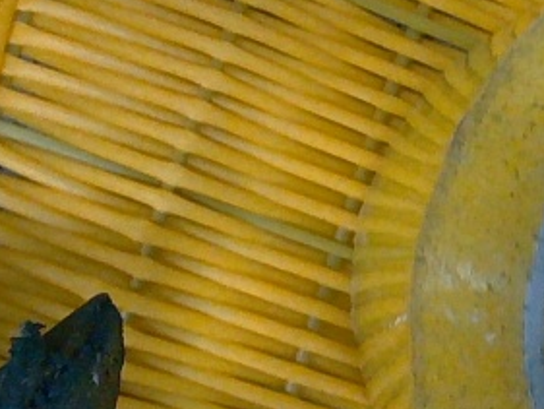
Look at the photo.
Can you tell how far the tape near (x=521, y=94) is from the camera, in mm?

90 millimetres.

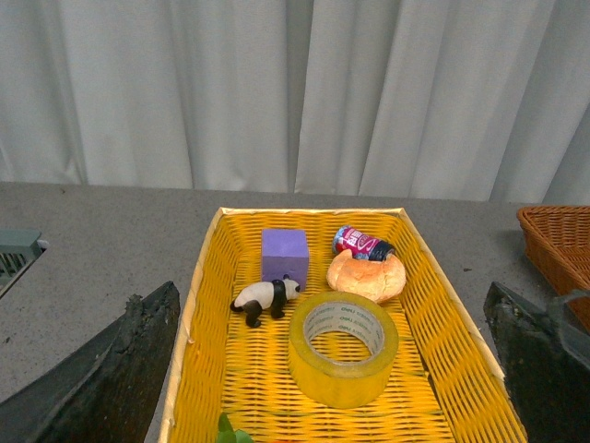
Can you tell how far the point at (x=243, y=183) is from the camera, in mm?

720 millimetres.

